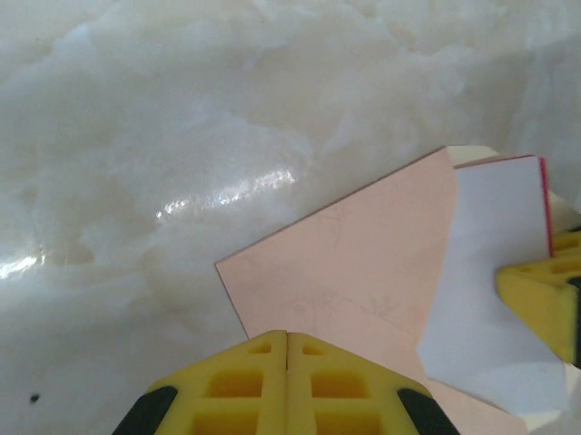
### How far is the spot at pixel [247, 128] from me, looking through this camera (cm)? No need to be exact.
It's 12 cm away.

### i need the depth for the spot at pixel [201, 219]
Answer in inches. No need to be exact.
Depth: 4 in.

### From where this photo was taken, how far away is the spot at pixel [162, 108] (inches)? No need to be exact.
Estimated at 4 in.

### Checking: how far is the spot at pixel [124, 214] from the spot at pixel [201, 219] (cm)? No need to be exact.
2 cm

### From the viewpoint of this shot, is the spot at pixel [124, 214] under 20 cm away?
Yes.

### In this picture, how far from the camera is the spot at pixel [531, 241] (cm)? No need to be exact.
16 cm.

